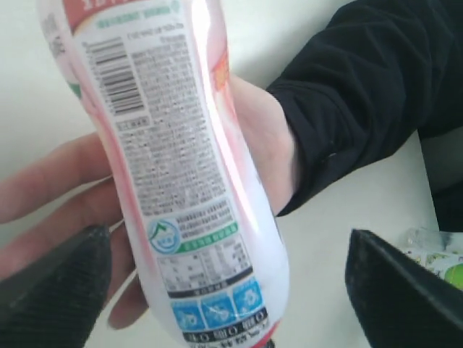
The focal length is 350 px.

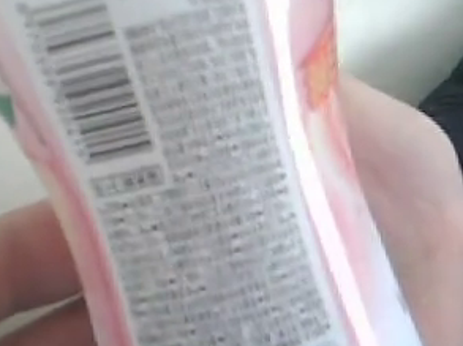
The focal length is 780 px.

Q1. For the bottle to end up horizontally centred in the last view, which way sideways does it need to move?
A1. right

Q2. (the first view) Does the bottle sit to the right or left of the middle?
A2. left

